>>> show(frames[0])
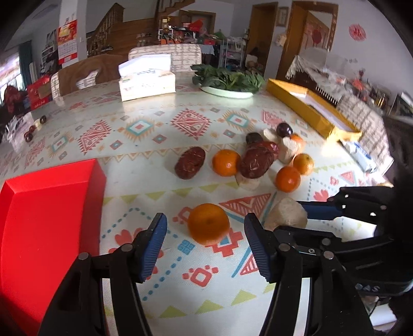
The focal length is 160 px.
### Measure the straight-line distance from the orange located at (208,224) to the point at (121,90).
351 millimeters

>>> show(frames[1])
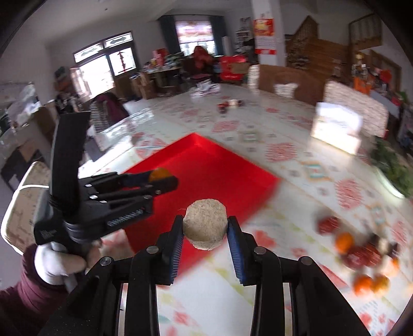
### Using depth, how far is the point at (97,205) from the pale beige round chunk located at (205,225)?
92 millimeters

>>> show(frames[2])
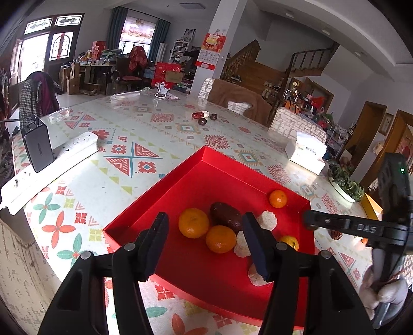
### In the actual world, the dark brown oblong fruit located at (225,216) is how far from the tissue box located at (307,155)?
412 millimeters

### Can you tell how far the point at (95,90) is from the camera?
2602 millimeters

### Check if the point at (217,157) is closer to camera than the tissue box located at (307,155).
yep

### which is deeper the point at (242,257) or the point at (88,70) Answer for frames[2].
the point at (88,70)

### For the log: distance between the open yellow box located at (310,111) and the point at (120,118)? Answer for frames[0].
443 millimeters

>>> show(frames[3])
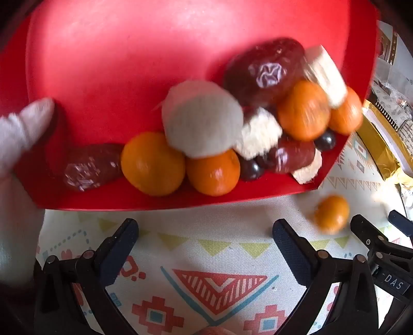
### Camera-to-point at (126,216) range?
117 millimeters

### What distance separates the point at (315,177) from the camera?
118 millimeters

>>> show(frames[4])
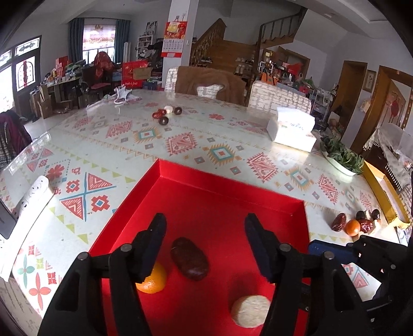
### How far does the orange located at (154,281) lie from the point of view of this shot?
113 millimeters

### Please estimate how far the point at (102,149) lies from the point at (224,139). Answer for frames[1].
431 millimeters

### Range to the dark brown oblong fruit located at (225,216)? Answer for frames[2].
191 millimeters

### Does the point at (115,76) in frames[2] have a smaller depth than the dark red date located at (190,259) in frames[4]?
nope

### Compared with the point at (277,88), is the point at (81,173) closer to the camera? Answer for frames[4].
yep

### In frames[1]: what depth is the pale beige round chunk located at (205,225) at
102 millimeters

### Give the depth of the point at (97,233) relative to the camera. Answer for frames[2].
144 millimeters

